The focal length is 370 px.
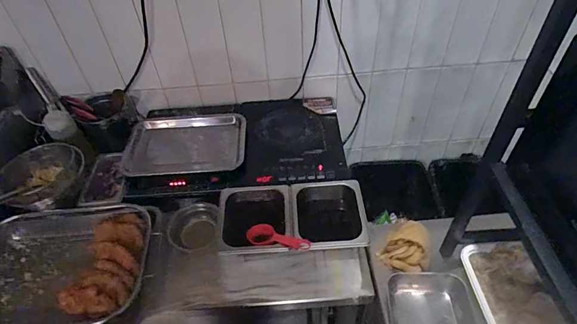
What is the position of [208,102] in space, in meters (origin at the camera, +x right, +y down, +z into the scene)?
(-0.255, -0.188, 1.176)

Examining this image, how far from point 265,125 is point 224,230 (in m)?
0.34

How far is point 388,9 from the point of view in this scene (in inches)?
36.75

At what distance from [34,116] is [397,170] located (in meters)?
1.18

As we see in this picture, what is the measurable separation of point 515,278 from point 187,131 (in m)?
0.88

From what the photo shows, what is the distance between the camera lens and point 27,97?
107.1 centimetres

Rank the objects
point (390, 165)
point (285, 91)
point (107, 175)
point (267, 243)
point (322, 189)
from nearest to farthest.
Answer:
point (267, 243)
point (322, 189)
point (107, 175)
point (285, 91)
point (390, 165)

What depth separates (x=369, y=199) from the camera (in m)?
1.40

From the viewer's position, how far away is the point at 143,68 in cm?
108.4

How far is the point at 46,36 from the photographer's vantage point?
1.18 metres

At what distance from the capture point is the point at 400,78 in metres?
1.09

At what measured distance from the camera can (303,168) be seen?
91.8cm

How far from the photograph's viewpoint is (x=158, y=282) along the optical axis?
0.78m

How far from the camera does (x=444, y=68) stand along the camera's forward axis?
1077 mm

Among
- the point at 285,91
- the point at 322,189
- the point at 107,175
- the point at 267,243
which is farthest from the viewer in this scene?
the point at 285,91

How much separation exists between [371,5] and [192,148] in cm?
59.3

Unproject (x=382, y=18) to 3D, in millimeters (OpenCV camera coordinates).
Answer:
(242, -371, 953)

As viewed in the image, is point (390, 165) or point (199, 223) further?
point (390, 165)

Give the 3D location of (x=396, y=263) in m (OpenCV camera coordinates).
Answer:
(0.233, 0.218, 0.795)

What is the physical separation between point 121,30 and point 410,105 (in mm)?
955

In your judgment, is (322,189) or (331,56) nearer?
(322,189)

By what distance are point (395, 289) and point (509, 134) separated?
1.262 ft
